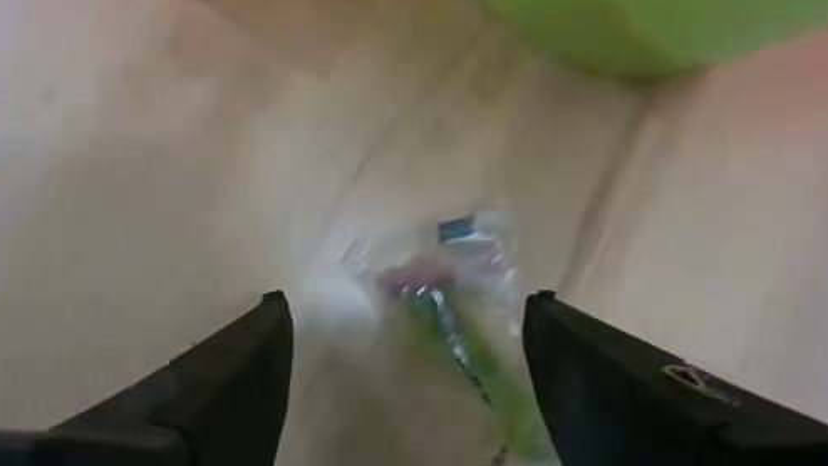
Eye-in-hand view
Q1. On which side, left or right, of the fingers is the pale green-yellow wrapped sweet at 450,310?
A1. Right.

